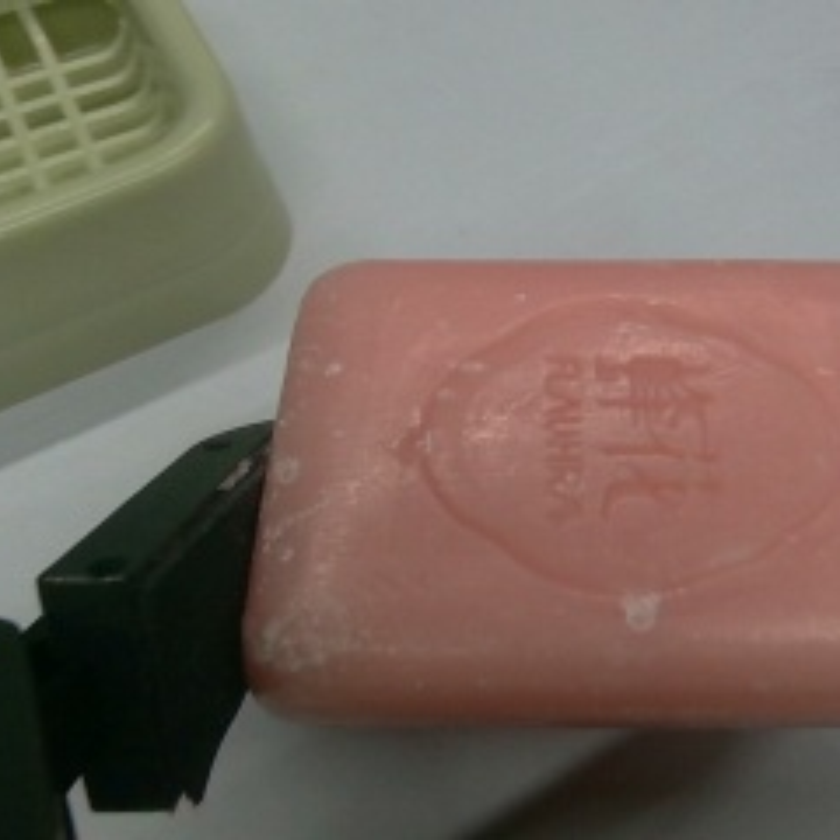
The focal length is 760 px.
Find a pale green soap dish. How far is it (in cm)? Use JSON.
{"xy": [36, 218], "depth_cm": 11.1}
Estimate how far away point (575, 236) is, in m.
0.153
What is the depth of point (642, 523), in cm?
7.2
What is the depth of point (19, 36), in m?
0.153
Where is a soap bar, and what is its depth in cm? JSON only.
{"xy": [628, 519], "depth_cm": 7.3}
